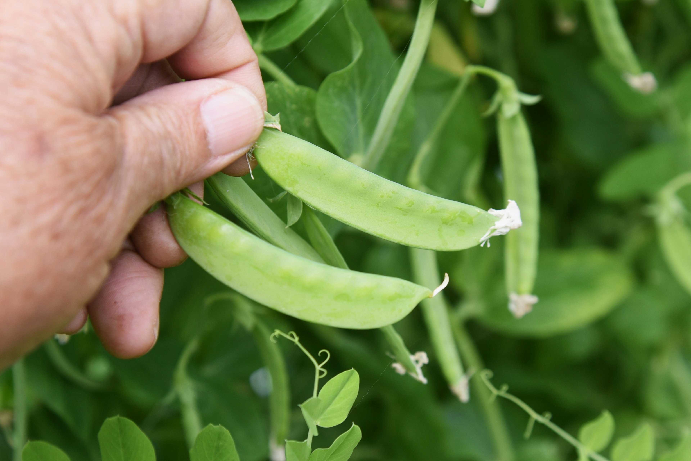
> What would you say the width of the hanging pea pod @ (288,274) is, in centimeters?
Close to 1.4 cm.
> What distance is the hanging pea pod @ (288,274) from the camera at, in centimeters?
Roughly 16.8 cm from the viewpoint.
